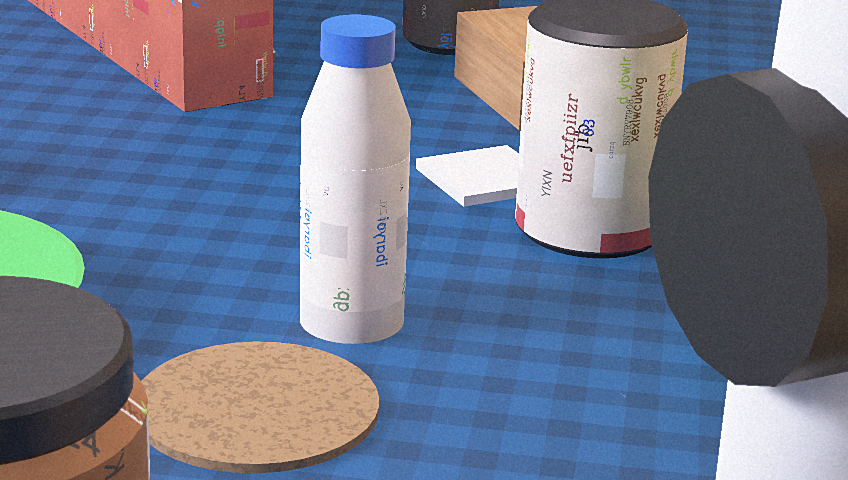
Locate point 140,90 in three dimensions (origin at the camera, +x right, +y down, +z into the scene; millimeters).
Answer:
(-165, -87, 1010)

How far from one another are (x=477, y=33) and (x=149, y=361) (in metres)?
0.373

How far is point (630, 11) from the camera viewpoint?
80.9 cm

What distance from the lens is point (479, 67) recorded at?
1015mm

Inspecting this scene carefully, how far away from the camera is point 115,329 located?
428mm

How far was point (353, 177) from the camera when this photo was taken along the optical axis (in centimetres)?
70.2

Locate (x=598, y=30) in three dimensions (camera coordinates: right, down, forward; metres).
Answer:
(0.078, -0.094, 0.780)

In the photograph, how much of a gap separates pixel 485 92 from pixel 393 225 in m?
0.307

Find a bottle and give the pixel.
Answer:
(354, 186)

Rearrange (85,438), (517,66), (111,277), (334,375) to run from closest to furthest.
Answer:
(85,438) → (334,375) → (111,277) → (517,66)

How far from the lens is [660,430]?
2.220ft

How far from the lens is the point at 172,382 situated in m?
0.689

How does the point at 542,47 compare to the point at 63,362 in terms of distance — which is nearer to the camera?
the point at 63,362

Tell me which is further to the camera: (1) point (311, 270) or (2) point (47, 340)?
(1) point (311, 270)

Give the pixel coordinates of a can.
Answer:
(595, 121)

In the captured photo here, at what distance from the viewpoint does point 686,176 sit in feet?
1.430

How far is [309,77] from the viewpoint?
104.2 centimetres

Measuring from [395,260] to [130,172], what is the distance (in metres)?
0.224

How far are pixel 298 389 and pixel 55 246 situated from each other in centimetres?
14.4
